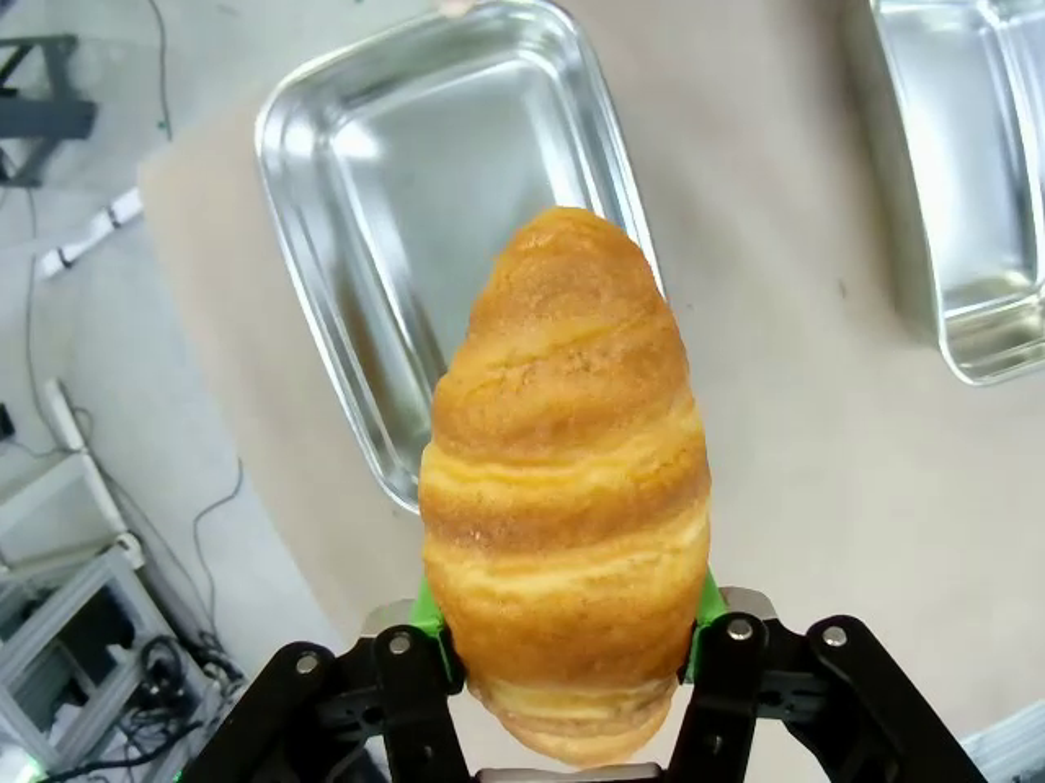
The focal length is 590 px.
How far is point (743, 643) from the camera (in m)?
0.09
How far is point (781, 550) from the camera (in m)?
0.29
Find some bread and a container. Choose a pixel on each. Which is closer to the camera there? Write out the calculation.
Bread: at (564, 491), depth ≈ 9.7 cm
Container: at (410, 211), depth ≈ 25.2 cm
Comparison: 9.7 < 25.2
Closer to the camera: bread
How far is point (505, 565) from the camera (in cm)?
10.1
